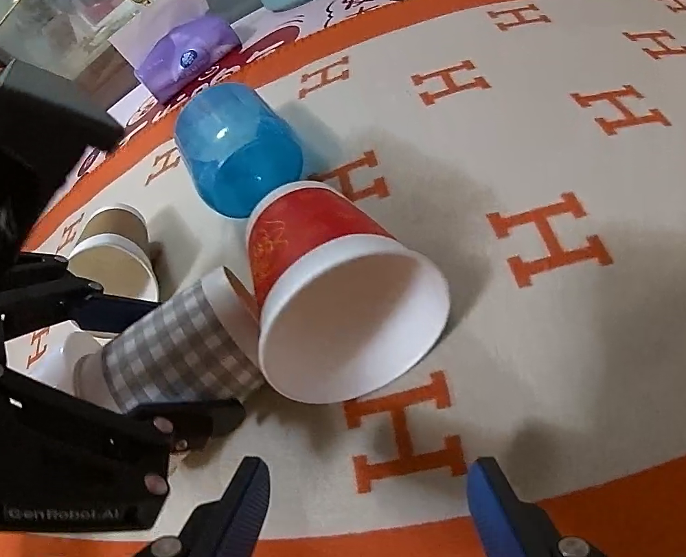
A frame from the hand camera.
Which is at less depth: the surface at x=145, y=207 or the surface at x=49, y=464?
surface at x=49, y=464
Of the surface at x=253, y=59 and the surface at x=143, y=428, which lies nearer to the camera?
surface at x=143, y=428
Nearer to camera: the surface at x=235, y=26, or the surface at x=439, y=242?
surface at x=439, y=242
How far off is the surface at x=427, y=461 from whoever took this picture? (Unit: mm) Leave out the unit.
147
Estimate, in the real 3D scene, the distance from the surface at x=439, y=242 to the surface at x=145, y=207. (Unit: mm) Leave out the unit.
278
